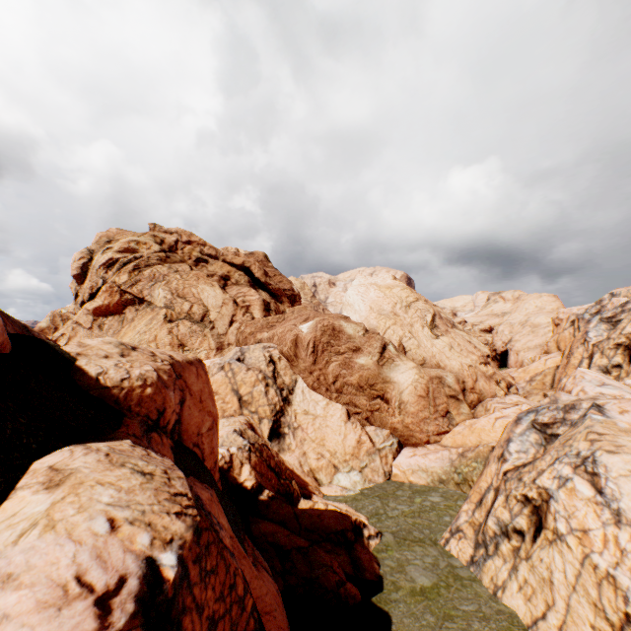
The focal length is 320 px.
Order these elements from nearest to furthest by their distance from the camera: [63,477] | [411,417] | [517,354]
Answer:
[63,477] < [411,417] < [517,354]

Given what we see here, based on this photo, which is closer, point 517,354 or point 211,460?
point 211,460

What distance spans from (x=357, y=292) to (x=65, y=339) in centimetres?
3443

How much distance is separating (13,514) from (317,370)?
2724 centimetres

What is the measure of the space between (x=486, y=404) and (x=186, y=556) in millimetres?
31623

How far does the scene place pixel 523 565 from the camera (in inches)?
448

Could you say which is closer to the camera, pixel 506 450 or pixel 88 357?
pixel 88 357

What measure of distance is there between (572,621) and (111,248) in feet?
155

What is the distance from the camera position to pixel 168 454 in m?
7.20

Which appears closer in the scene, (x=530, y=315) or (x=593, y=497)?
(x=593, y=497)

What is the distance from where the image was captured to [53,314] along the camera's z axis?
1879 inches

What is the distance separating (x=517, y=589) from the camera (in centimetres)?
1127

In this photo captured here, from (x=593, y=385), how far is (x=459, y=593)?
12169 millimetres

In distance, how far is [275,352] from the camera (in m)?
31.1

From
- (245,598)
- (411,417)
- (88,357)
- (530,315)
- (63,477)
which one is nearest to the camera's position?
(63,477)

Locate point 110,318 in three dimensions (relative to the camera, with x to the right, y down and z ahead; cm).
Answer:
(-2369, 40, 3653)

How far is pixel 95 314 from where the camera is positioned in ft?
118

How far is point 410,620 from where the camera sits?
10.8 metres

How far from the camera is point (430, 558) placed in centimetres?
1435

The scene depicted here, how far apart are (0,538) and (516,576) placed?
15362mm

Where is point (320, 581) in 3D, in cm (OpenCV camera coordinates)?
(20, 1001, 1188)

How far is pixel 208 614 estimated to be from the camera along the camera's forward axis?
3225 millimetres

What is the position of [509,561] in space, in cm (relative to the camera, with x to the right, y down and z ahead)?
(739, 938, 1203)
